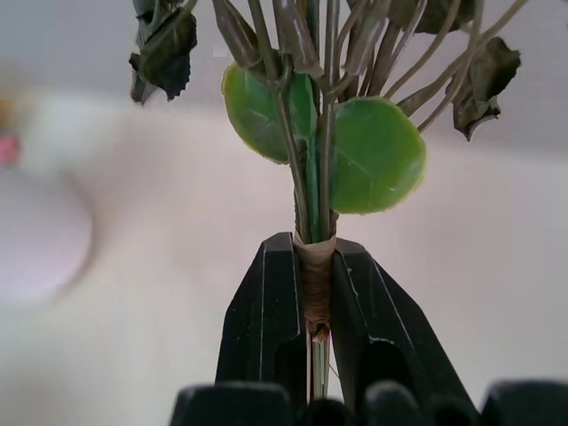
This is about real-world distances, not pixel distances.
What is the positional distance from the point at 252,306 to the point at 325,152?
0.117 feet

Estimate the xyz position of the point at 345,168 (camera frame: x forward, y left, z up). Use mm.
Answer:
(77, -14, 10)

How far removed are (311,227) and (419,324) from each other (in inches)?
1.19

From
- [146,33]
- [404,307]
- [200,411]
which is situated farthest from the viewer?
[146,33]

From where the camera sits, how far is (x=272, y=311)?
0.07 meters

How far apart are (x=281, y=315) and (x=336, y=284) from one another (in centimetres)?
1.8

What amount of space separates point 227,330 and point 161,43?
0.07 m

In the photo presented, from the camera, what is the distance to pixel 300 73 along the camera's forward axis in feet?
0.23

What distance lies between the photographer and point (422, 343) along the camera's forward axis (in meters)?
0.06

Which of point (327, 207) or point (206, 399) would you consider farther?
point (327, 207)

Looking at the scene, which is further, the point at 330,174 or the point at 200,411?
the point at 330,174

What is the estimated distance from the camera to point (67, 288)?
8.90 inches

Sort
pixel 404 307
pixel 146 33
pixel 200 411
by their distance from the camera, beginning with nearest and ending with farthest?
pixel 200 411, pixel 404 307, pixel 146 33

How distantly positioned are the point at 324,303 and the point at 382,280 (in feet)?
0.06

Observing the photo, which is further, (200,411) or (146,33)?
(146,33)

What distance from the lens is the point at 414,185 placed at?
3.08 inches

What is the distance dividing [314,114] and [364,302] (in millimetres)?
39

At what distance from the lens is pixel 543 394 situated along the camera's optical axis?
0.166 ft

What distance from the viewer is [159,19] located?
8.6cm

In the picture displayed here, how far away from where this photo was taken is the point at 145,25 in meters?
0.09

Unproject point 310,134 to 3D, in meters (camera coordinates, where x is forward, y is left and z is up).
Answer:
(0.075, -0.006, 0.017)

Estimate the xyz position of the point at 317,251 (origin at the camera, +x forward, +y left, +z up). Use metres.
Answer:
(0.082, -0.009, -0.009)

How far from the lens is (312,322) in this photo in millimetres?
87
